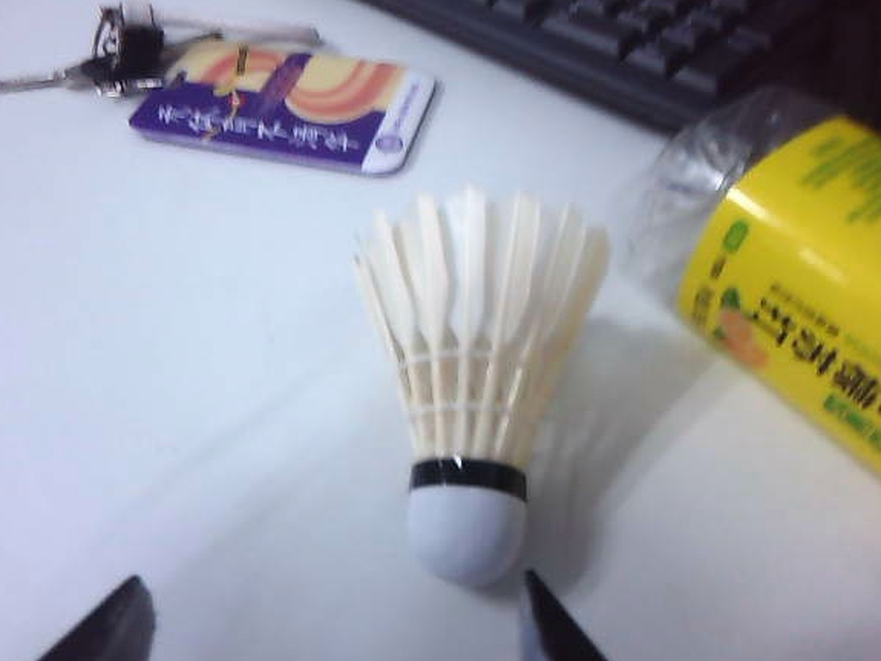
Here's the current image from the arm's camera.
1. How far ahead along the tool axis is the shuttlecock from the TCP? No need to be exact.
8 cm.
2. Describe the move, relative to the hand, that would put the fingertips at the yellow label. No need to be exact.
Right 9 cm / up 0 cm / forward 8 cm.
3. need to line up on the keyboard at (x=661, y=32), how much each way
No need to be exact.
Right 10 cm / up 3 cm.
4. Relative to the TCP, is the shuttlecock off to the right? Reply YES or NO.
YES.
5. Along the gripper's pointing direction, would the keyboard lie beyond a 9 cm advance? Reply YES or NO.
YES.
